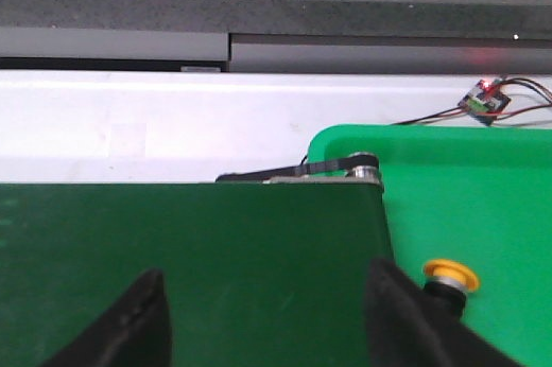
1. How far apart sideways are the gripper tips and the green tray at pixel 505,203, and in what direction, in centimeters?
right by 19.9 cm
2. Please tell me the depth of the green tray at pixel 505,203 as seen from the camera. In centimeters, please.
~43.9 cm
